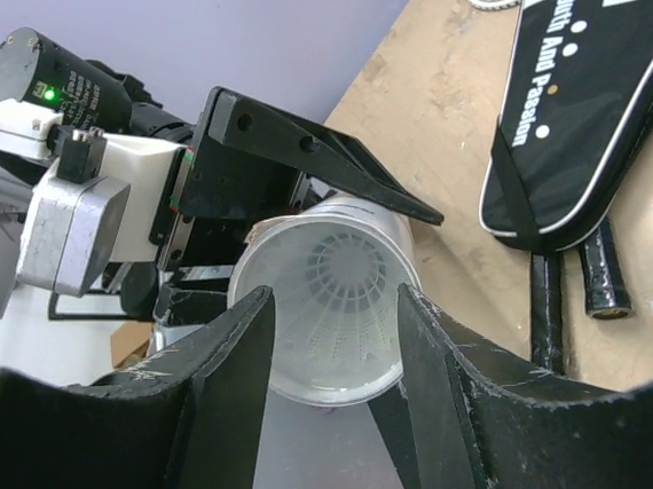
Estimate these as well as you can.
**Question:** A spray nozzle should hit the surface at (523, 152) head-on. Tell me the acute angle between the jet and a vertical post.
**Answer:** 6°

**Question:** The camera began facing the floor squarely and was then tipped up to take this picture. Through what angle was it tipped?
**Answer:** 54°

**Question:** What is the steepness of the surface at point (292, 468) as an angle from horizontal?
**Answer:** 0°

